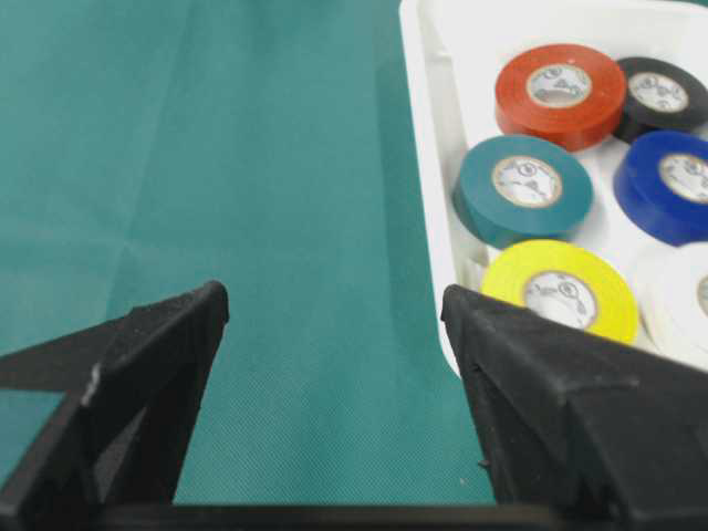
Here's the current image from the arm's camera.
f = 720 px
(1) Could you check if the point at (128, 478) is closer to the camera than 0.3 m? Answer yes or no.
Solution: yes
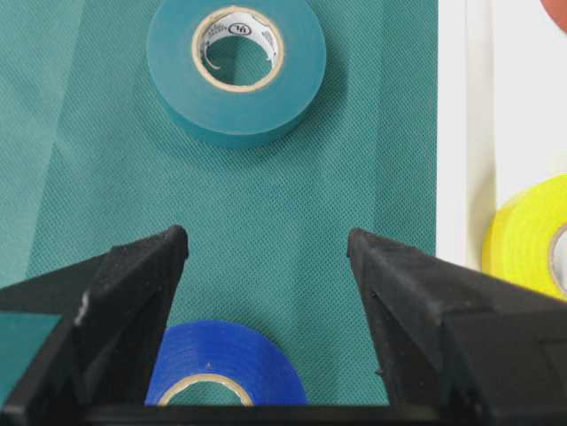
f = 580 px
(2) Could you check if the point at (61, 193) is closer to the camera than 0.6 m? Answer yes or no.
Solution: yes
